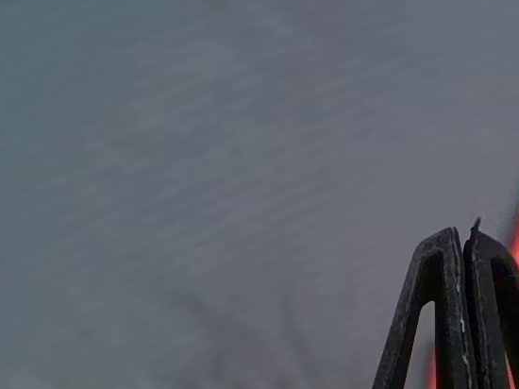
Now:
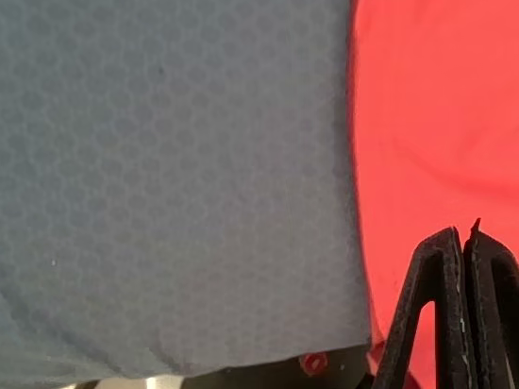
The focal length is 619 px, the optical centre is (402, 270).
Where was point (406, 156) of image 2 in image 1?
out of view
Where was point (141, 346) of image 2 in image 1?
[343, 370]
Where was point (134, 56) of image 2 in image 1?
[406, 160]
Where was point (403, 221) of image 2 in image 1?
out of view
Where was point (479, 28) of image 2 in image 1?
out of view
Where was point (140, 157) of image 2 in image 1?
[393, 223]
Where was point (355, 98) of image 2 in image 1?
out of view
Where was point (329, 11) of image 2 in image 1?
out of view
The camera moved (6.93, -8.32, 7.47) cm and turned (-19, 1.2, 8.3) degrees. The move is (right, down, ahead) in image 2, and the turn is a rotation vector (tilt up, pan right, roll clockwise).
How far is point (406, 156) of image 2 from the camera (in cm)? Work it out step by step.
Same point in image 1: out of view, so can't triangulate
Estimated depth: about 24.5 cm
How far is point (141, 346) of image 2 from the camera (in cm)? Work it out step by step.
Same point in image 1: (343, 370)
Lens distortion: small
With the camera's turn undone = (343, 370) rotated by (19, -1.2, -8.3) degrees = (330, 172)
Shift in x = 330 - 141 = 189 px
Pixels from centre = 330 - 402 = -72 px
Depth = (focal length * move right - pixels from centre * move ahead) / shift = (619 * 6.93 - (-72) * 7.47) / 189 = (4289.67 - (-537.84)) / 189 = 4827.51 / 189 = 25.5 cm
